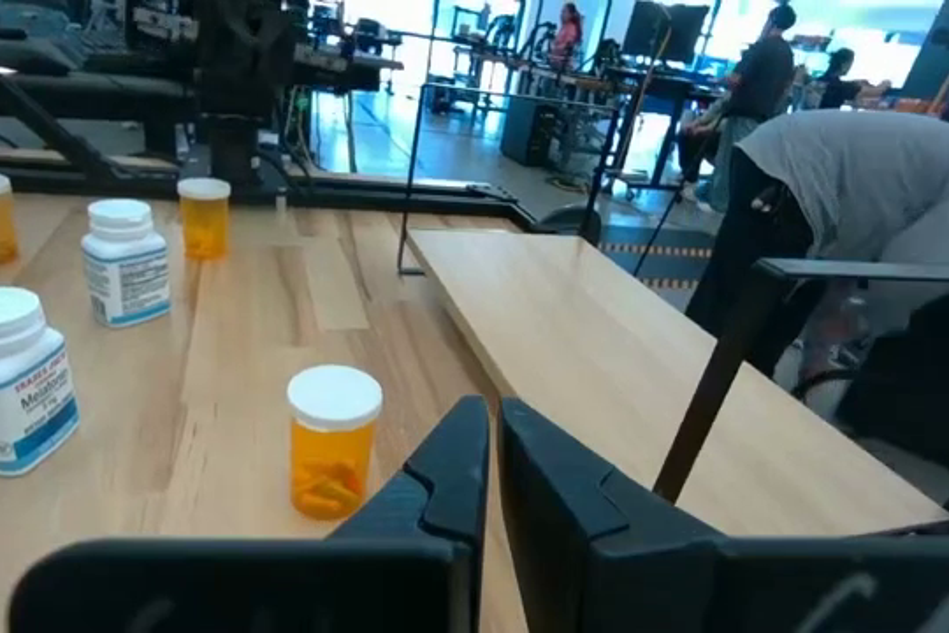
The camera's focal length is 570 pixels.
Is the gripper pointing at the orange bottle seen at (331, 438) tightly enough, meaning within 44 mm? no
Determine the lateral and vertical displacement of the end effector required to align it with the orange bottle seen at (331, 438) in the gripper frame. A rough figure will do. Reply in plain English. Move 62 mm to the left and 86 mm down.
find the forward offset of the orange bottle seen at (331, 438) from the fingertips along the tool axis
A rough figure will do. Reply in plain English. Roughly 131 mm.
